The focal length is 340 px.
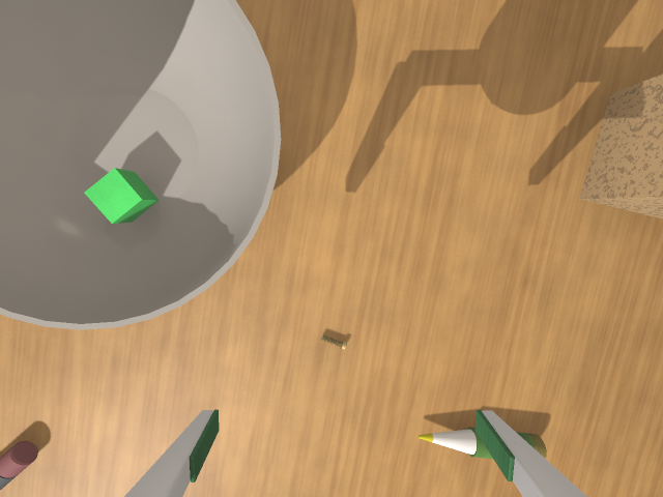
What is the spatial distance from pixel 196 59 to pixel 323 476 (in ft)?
0.965

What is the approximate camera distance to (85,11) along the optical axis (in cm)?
18.5

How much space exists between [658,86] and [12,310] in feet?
1.210

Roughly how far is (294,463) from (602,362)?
0.797ft

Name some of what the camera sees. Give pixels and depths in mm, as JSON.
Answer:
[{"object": "marker", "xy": [473, 442], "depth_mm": 240}, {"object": "cube", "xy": [121, 196], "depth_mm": 193}, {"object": "bowl", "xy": [141, 117], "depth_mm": 211}, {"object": "bolt", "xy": [335, 342], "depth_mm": 236}]

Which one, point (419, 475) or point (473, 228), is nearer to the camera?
point (473, 228)

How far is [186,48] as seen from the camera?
195 mm

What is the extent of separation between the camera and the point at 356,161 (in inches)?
8.93

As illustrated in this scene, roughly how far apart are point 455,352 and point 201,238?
0.193m

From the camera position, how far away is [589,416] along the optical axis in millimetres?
262

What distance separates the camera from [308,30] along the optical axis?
21.5 centimetres

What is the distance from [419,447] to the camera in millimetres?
255

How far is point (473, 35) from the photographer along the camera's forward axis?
22.2cm

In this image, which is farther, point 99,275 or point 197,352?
point 197,352

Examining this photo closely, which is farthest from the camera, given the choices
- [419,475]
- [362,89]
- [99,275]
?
[419,475]

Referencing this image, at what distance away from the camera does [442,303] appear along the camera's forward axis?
24.3cm

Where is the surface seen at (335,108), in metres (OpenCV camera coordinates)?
(0.002, -0.092, 0.222)

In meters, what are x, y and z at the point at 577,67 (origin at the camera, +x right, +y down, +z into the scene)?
(0.166, -0.122, 0.229)
